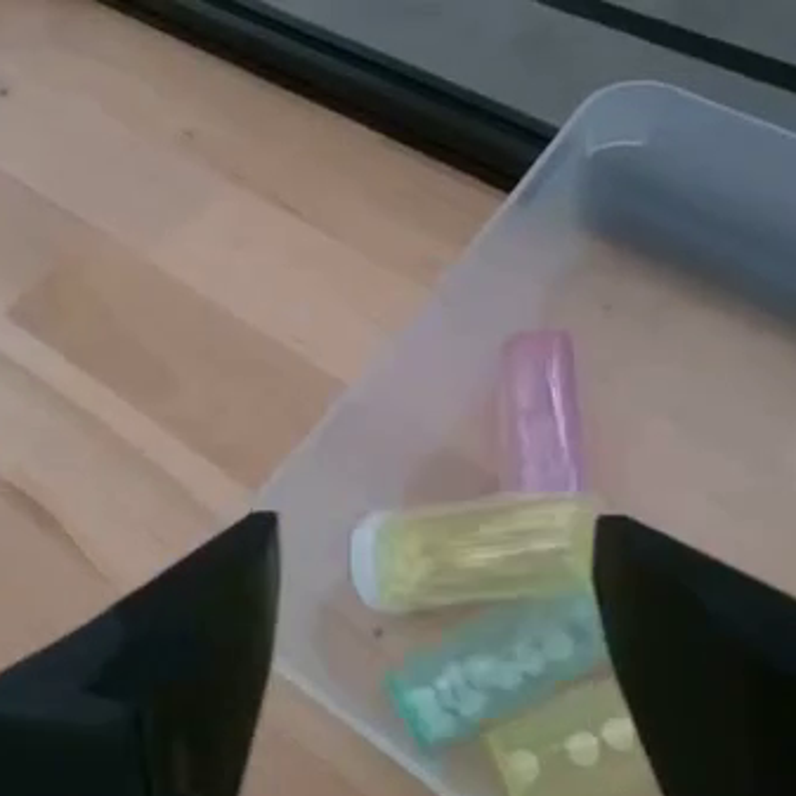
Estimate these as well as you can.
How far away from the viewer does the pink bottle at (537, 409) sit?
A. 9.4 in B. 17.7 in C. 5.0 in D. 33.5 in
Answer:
A
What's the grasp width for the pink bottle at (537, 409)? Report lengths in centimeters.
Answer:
2.4 cm
